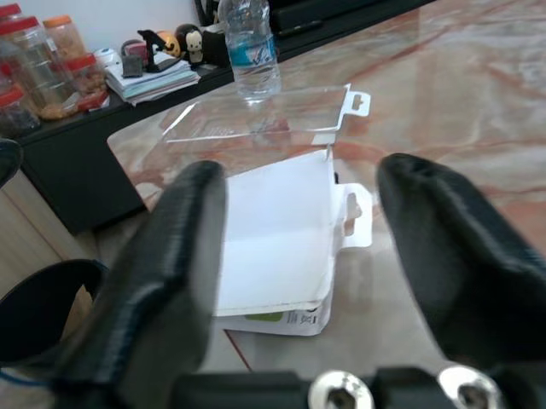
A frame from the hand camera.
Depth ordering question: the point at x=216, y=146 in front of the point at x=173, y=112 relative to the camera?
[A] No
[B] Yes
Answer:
[B]
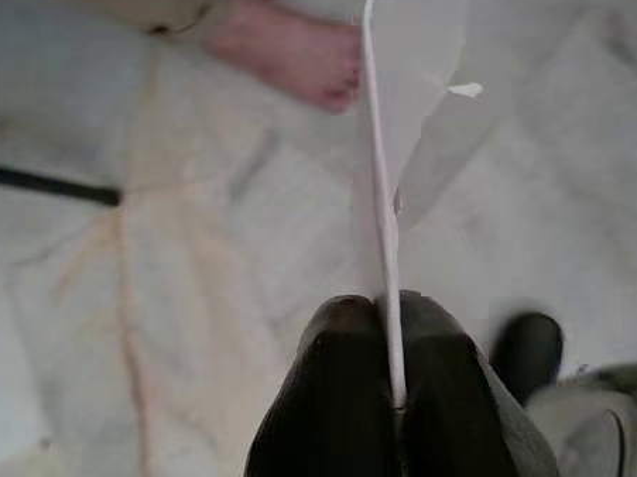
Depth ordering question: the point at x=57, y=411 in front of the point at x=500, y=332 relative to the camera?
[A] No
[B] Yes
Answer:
[A]
